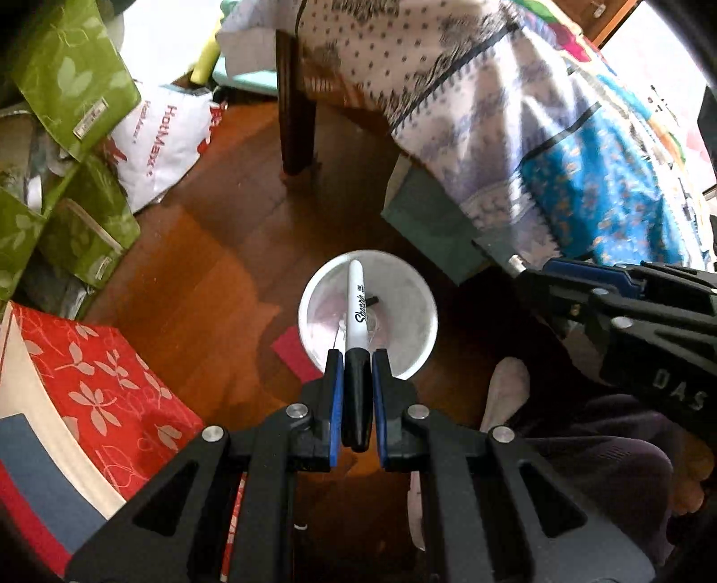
> Which one is less deep in the scene, the wooden floor located at (216, 251) or the Sharpie marker located at (356, 301)? Format: JSON
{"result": "Sharpie marker"}
> What's the z-distance of the white bucket located at (402, 274) from the camera in centimetres? Format: JSON
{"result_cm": 37.7}
> Is the point at (336, 260) at less than 50 centimetres from the camera? Format: JSON
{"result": true}
> What is the distance between the camera and the point at (167, 432) in centimetres? Format: JSON
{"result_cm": 29.8}
